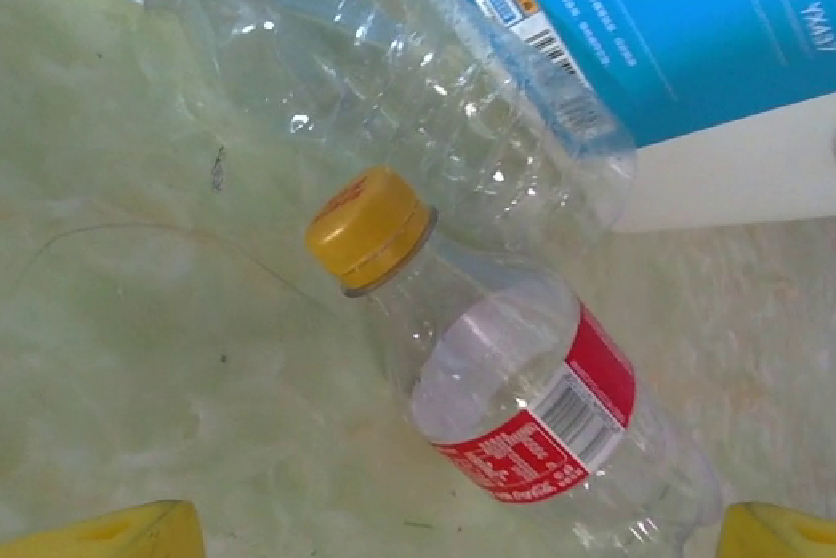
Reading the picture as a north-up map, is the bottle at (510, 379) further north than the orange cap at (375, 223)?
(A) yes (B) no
(B) no
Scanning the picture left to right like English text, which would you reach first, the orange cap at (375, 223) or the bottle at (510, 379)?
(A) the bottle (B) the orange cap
(B) the orange cap
